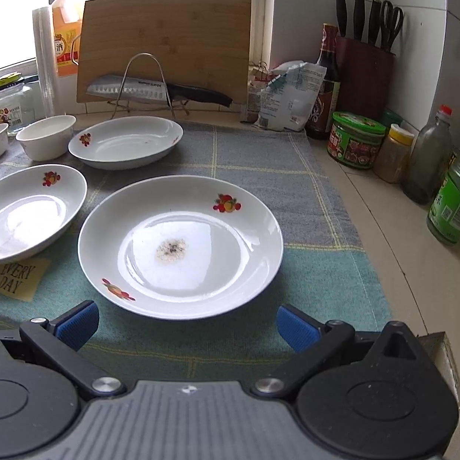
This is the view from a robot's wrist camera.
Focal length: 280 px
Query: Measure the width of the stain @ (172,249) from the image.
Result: 2.8cm
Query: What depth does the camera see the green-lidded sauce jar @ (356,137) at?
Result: 37.4cm
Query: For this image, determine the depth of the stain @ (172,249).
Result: 26.3cm
